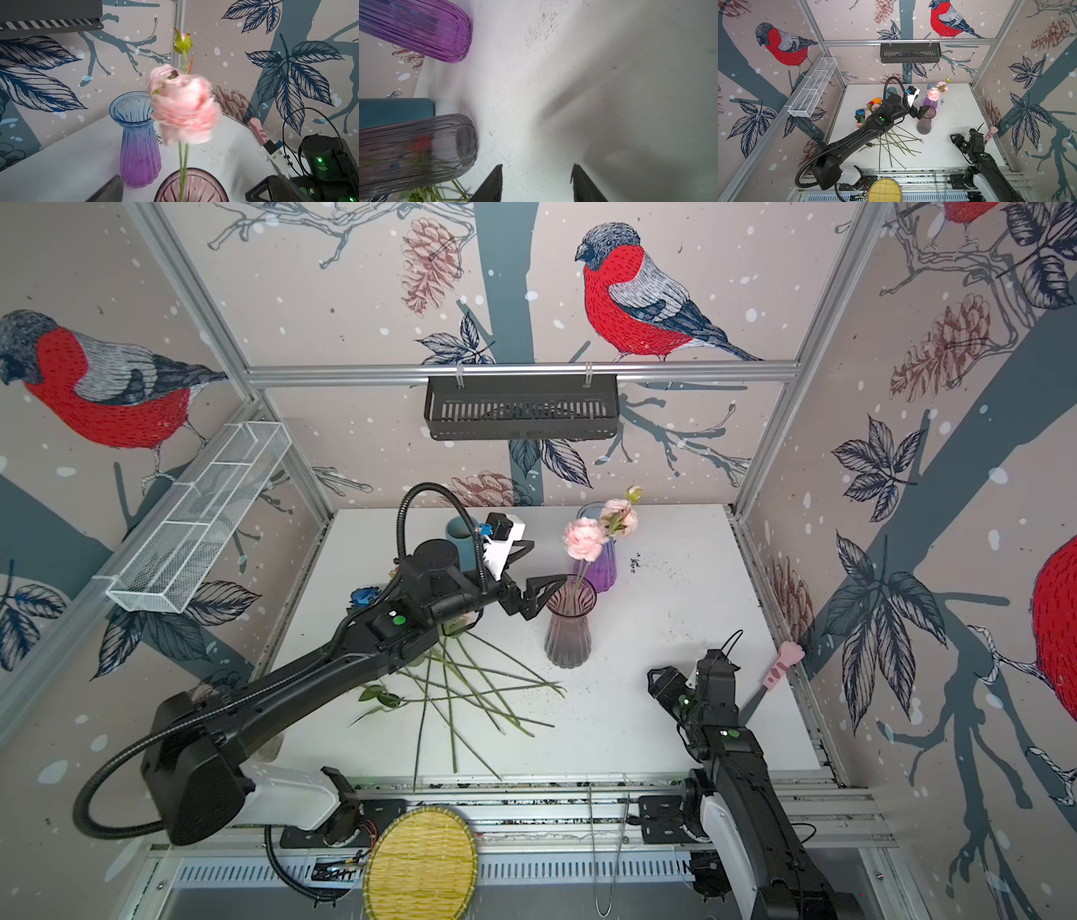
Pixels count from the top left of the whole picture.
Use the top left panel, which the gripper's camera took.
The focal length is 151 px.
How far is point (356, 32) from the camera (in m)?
0.405
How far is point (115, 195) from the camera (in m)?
0.086
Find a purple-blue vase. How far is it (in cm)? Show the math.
Location: (138, 150)
Edges: (127, 93), (144, 186)
Size in the image = sqrt((144 - 127)**2 + (186 - 93)**2) = 95 px
Actual size ~ 23.3 cm
Depth = focal length * actual size / size in the image = 151 * 23.3 / 95 = 37.0 cm
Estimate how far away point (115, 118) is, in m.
0.280
